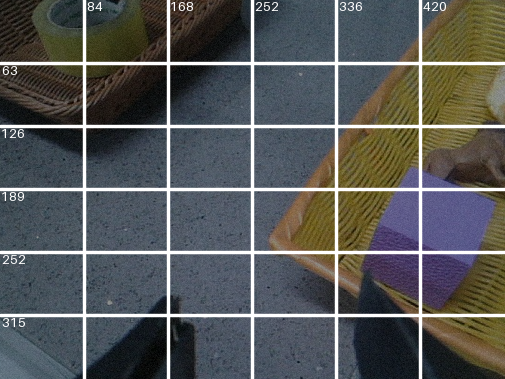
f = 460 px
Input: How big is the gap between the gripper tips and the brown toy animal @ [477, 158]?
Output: Approximately 32.6 cm.
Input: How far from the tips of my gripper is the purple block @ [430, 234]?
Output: Approximately 20.1 cm.
